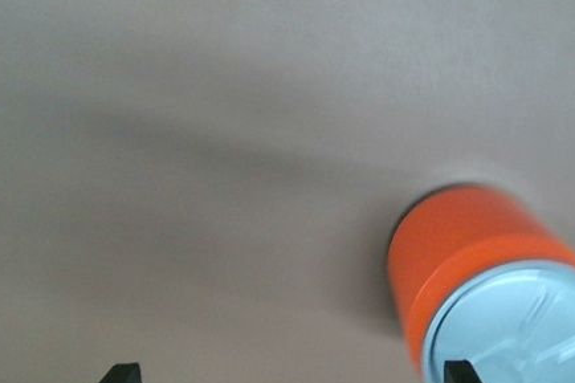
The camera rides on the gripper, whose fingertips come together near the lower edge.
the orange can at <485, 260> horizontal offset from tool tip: 6 inches right.
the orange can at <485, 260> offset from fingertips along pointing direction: 10 inches.
